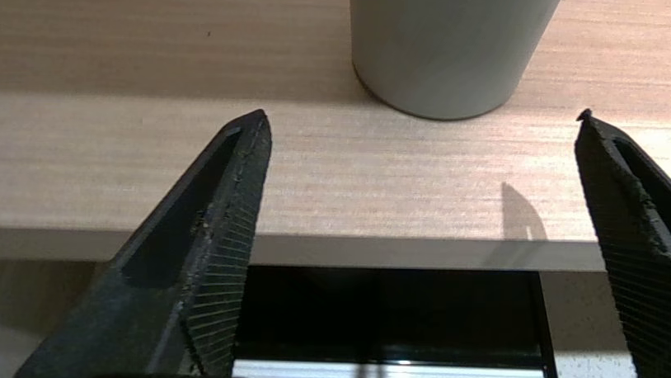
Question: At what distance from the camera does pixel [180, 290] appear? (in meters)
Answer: Around 0.081 m

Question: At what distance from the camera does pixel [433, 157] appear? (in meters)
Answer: Around 0.173 m

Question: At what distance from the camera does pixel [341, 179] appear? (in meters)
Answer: Around 0.165 m

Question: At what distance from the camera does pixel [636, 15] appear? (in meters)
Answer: Around 0.236 m

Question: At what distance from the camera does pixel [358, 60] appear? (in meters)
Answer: Around 0.186 m

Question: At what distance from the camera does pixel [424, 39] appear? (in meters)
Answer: Around 0.157 m

